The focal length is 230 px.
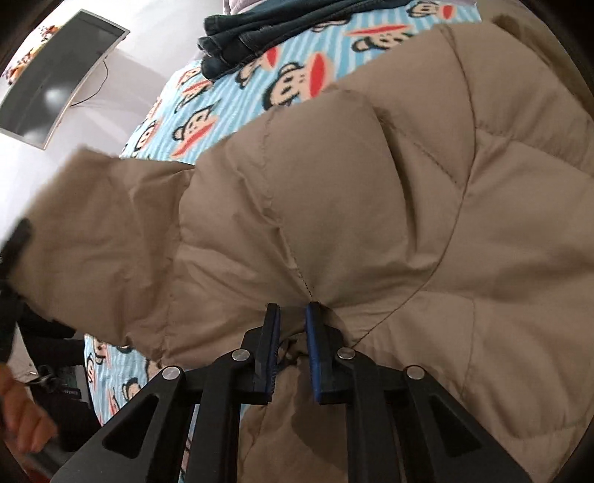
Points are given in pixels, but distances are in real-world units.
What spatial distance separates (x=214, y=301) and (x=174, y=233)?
0.220 ft

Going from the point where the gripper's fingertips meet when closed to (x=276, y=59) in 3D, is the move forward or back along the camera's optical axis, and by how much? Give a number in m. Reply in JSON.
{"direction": "forward", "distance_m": 0.081}

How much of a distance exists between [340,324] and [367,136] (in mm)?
91

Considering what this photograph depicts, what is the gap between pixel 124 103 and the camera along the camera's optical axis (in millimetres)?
724

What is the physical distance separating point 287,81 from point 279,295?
0.207 metres

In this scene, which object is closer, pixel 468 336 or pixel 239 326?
pixel 468 336

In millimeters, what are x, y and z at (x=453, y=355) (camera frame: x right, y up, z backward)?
(71, -45, -73)

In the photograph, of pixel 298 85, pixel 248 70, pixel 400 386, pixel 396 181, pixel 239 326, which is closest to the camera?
pixel 400 386

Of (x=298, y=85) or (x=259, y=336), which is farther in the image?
(x=298, y=85)

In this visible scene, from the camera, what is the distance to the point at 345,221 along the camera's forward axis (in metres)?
0.096

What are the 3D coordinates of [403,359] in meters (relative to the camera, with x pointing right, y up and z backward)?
(0.052, -0.049, -0.087)

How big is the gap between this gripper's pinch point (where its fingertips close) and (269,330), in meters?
0.038

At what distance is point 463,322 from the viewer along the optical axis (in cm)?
7.4

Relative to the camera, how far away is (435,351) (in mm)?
78

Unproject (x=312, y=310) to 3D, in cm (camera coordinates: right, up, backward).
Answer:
(1.0, -2.8, -10.5)

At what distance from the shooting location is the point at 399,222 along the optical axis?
0.089 metres

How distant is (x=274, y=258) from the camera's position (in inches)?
4.55

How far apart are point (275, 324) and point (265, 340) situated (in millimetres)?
12

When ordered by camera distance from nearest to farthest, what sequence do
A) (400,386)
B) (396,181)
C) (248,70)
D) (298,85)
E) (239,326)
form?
(400,386), (396,181), (239,326), (298,85), (248,70)

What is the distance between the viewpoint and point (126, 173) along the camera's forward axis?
0.522 ft

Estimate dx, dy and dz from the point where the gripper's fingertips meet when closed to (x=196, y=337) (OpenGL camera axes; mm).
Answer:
(-66, -22, -11)

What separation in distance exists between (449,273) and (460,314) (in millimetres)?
19

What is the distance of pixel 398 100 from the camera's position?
9.0 cm

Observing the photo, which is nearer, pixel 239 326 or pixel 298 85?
pixel 239 326

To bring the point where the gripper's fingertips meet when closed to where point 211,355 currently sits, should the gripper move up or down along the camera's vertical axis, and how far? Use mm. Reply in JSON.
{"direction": "down", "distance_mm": 34}

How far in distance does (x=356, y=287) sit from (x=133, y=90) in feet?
4.404

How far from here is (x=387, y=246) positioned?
0.091m
